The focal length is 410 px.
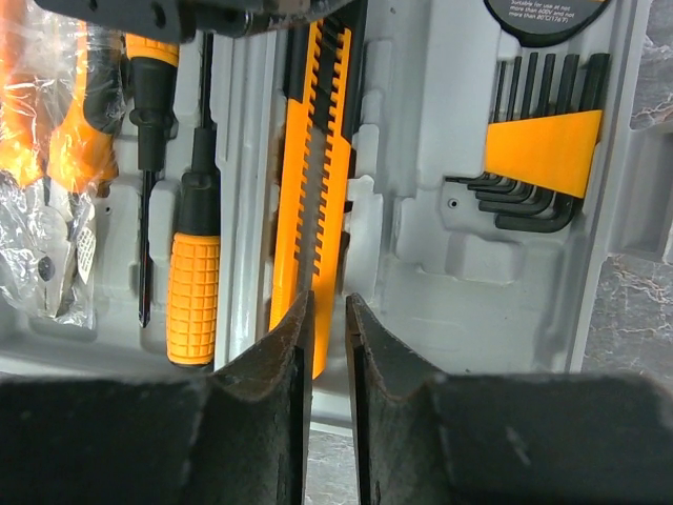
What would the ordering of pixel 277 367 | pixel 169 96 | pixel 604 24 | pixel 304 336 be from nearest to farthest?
pixel 277 367 < pixel 304 336 < pixel 604 24 < pixel 169 96

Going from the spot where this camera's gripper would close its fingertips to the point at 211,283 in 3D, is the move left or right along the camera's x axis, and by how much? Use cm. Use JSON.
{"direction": "left", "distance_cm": 4.7}

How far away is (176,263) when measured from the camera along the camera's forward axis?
0.161 metres

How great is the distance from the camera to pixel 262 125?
15.0 centimetres

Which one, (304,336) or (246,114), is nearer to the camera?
(304,336)

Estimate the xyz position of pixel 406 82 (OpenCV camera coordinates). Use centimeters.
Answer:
(2.7, -6.4, 15.2)

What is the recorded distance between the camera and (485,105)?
0.141m

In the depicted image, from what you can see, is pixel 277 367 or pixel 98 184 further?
pixel 98 184

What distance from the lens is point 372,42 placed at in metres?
0.155

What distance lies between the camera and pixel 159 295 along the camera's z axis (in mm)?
175

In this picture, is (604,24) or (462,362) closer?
(604,24)

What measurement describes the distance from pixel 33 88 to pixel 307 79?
0.364 feet

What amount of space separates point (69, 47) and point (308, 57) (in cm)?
9.4

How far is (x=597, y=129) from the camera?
0.137 meters

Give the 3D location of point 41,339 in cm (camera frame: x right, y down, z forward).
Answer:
(-13.9, 4.0, 19.3)

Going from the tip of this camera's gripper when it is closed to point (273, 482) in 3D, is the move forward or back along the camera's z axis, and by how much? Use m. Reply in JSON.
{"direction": "back", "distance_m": 0.084}

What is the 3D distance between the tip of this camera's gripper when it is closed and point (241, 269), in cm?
3.7

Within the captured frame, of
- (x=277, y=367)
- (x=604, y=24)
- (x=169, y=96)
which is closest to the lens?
(x=277, y=367)

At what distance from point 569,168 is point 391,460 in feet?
0.405

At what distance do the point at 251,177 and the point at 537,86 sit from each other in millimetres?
106

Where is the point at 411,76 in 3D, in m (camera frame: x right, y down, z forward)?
(0.028, -0.066, 0.151)

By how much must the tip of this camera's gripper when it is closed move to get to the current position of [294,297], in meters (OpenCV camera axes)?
(-0.013, -0.001, 0.010)

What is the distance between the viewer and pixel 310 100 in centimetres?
14.7

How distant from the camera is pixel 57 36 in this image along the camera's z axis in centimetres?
15.6

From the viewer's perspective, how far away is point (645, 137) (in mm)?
128

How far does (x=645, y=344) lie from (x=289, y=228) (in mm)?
146

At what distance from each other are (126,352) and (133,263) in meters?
0.044
